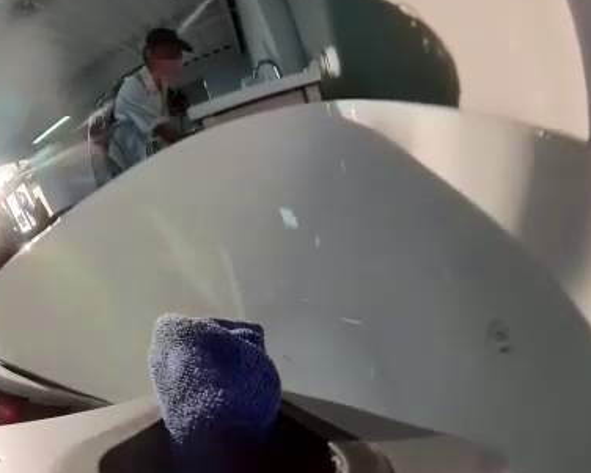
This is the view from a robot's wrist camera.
the spot at pixel (305, 95) vs the spot at pixel (425, 143) depth delta = 506 mm
the spot at pixel (121, 76) vs the spot at pixel (332, 74) depth delta = 1783 mm
the spot at pixel (222, 117) range from camera = 829 mm
real distance the spot at pixel (332, 74) to the spot at pixel (305, 95) = 360 mm
the spot at pixel (222, 117) ↔ the spot at pixel (425, 143) distance = 728 mm
